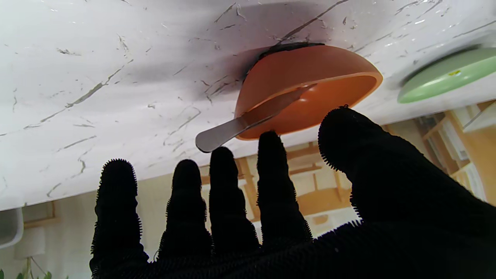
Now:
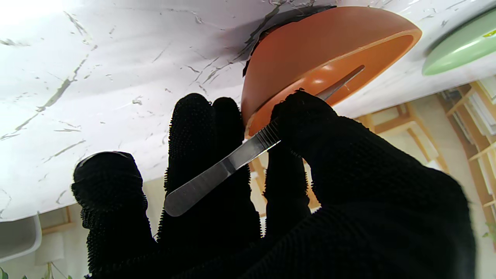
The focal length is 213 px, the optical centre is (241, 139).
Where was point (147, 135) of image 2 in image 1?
[152, 136]
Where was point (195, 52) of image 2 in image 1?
[209, 70]
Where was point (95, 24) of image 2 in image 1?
[137, 44]
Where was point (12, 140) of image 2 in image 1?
[33, 130]
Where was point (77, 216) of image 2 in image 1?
[62, 211]
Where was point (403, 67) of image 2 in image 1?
[382, 94]
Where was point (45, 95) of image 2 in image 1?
[77, 94]
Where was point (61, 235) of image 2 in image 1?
[43, 229]
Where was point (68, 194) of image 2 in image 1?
[62, 187]
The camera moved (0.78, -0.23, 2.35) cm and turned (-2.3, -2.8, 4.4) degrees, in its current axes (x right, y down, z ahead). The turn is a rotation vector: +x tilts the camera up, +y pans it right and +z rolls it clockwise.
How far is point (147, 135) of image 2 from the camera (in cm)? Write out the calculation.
Match in image 1: (152, 136)
Lens distortion: small
Without the rotation = (152, 136) rotated by (2.3, 2.8, -4.4) degrees = (164, 134)
Disparity in x = 164 - 147 = 17 px
Pixels from centre = 164 - 241 = -77 px
Depth = (focal length * move right - pixels from centre * move ahead) / disparity = (213 * 0.78 - (-77) * 2.35) / 17 = (166.14 - (-180.95)) / 17 = 347.09 / 17 = 20.4 cm
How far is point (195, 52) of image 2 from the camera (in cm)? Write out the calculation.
Match in image 1: (209, 70)
Lens distortion: small
Without the rotation = (209, 70) rotated by (2.3, 2.8, -4.4) degrees = (214, 63)
Disparity in x = 214 - 195 = 19 px
Pixels from centre = 214 - 241 = -27 px
Depth = (focal length * move right - pixels from centre * move ahead) / disparity = (213 * 0.78 - (-27) * 2.35) / 19 = (166.14 - (-63.45)) / 19 = 229.59 / 19 = 12.1 cm
